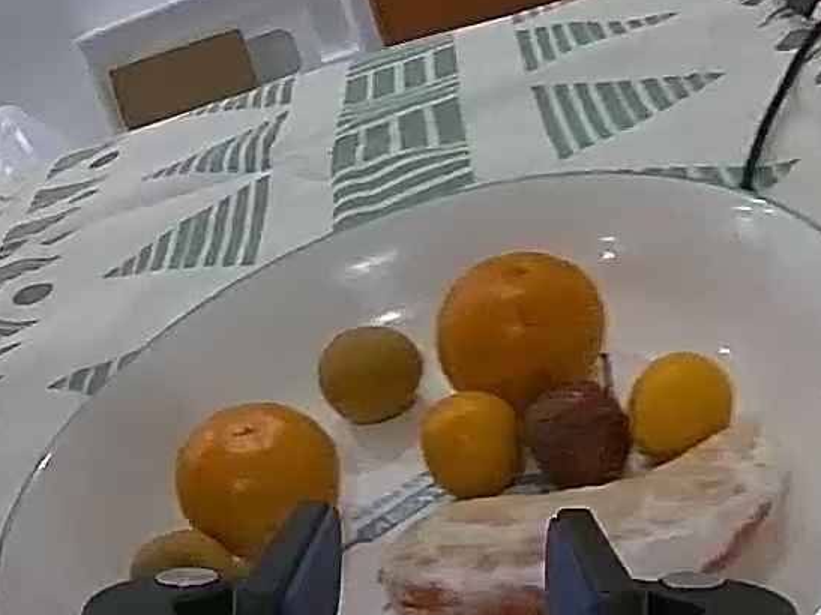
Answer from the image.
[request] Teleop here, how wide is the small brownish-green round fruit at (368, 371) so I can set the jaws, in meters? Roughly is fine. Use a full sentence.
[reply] A gripper closing on the small brownish-green round fruit at (368, 371) needs an opening of about 0.03 m.
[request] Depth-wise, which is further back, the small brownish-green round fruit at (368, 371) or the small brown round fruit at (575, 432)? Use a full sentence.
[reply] Of the small brownish-green round fruit at (368, 371) and the small brown round fruit at (575, 432), the one farther from the camera is the small brownish-green round fruit.
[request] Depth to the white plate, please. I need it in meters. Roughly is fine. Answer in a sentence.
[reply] The distance between the camera and the white plate comes out to 0.27 m.
